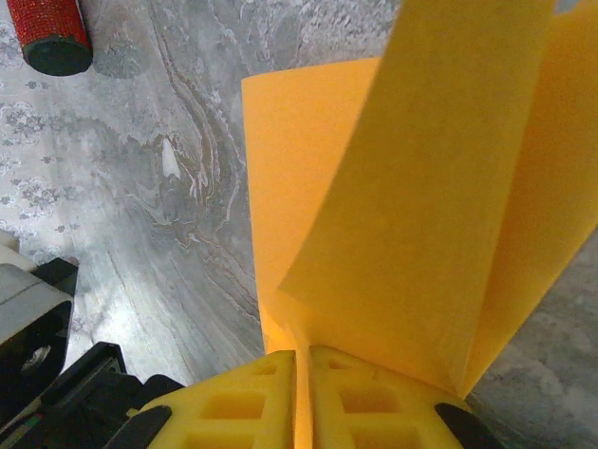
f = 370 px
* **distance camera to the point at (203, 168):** 14cm.
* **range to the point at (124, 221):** 27cm.
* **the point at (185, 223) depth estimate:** 17cm.
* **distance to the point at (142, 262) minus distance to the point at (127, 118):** 3cm.
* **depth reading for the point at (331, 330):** 9cm.
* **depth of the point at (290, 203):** 9cm.
